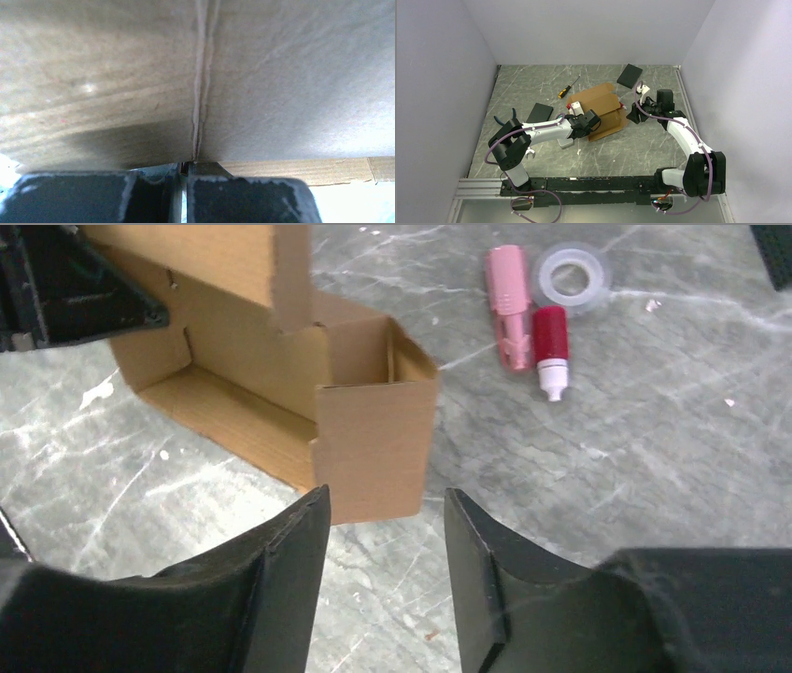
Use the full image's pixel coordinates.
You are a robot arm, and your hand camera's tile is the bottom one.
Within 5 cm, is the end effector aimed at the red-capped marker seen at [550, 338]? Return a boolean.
false
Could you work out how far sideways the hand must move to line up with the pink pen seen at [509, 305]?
7.4 cm right
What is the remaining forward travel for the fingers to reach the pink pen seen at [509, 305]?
15.7 cm
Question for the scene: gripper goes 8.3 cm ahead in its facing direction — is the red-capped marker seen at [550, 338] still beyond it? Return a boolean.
true
